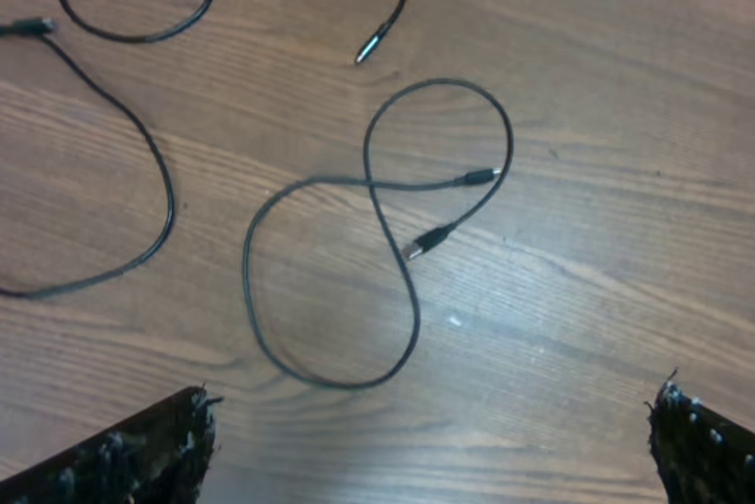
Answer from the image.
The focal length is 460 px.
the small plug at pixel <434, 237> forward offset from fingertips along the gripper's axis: 29 centimeters.
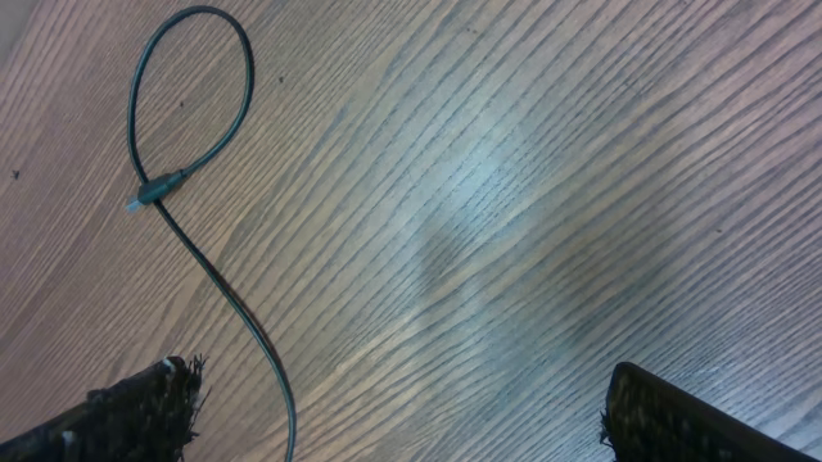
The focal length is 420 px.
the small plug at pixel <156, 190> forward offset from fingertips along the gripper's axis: 21 centimeters.
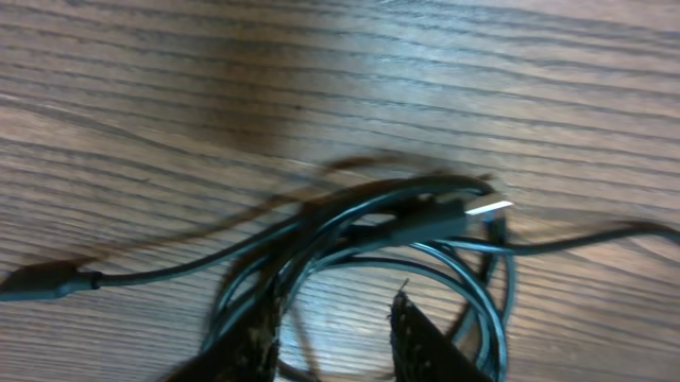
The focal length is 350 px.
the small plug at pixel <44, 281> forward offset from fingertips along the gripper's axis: 3 centimeters.
